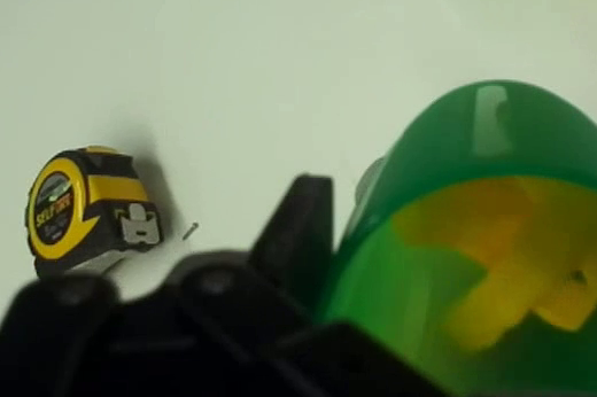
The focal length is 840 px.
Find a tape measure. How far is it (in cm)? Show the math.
Pixel: (91, 208)
Edge pixels: (25, 219), (147, 194)
Span in pixels = sqrt((147 - 25)^2 + (219 - 194)^2) = 125 px
Actual span: about 7.4 cm
Distance = focal length * actual span / span in pixels = 840 * 7.4 / 125 = 49.7 cm
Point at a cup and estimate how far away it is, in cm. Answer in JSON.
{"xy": [497, 130], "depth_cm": 15.5}
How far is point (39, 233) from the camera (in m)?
0.477
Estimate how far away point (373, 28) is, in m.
0.406
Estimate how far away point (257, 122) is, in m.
0.448
